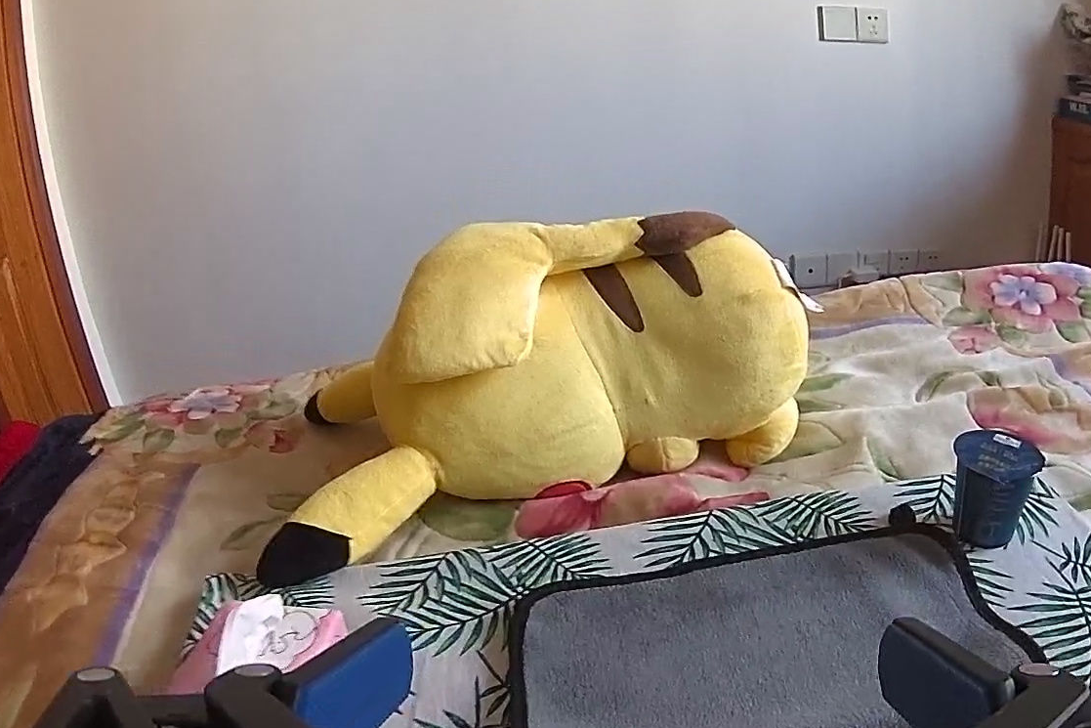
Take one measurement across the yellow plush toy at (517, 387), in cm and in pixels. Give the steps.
Physical size ≈ 22.6 cm
Endpoints: (475, 225), (543, 488)
Size in pixels = sqrt((543 - 475)^2 + (488 - 225)^2) = 272 px
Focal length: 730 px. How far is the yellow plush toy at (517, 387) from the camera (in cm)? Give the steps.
Distance from the camera = focal length * physical size / size in pixels = 730 * 22.6 / 272 = 60.7 cm
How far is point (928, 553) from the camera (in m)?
0.47
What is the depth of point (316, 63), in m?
1.26
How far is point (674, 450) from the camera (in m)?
0.63
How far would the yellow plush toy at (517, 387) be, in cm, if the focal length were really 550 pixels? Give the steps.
Distance from the camera = focal length * physical size / size in pixels = 550 * 22.6 / 272 = 45.7 cm
